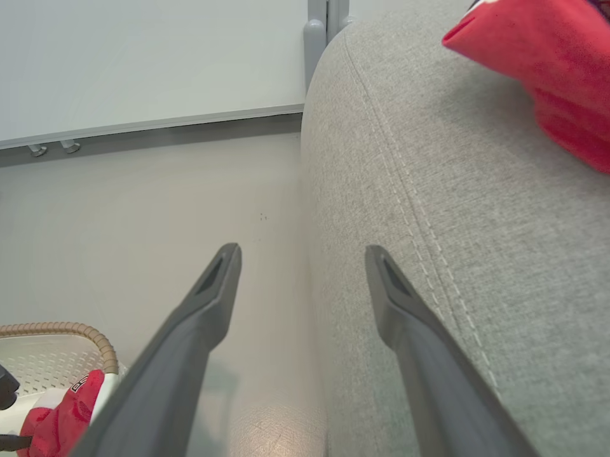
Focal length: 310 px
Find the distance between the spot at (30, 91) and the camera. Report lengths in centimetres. Approx. 56.8 centimetres
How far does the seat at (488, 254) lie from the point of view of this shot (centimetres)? Approx. 12.1 centimetres
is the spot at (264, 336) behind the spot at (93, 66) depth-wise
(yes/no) No
